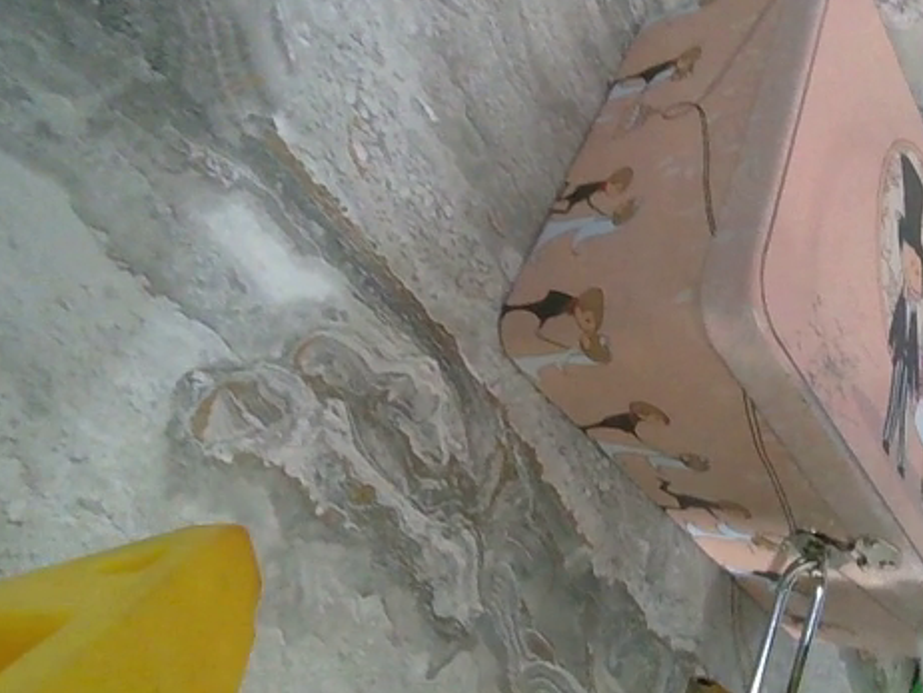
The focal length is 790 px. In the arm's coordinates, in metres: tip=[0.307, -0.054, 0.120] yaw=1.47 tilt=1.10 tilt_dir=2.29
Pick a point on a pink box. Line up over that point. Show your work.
Pink box: pixel (754, 304)
Going straight down, the gripper lands at: (168, 530)
Offset right in the image ~ 0.090 m
Offset up in the image ~ 0.050 m
Image right, in the arm's axes = (cos(yaw), sin(yaw)) = (cos(1.47), sin(1.47)) = (0.101, 0.995)
Image up, in the arm's axes = (-sin(yaw), cos(yaw)) = (-0.995, 0.101)
Move = offset right * image right + offset up * image up = 0.090 * (0.101, 0.995) + 0.050 * (-0.995, 0.101) = (-0.041, 0.095) m
New position = tip + move = (0.307, -0.054) + (-0.041, 0.095) = (0.266, 0.041) m
Length of the move = sqrt((-0.041)**2 + 0.095**2) = 0.103 m
Lined up before moving (within 0.02 m)? 0.103 >= 0.02, so no
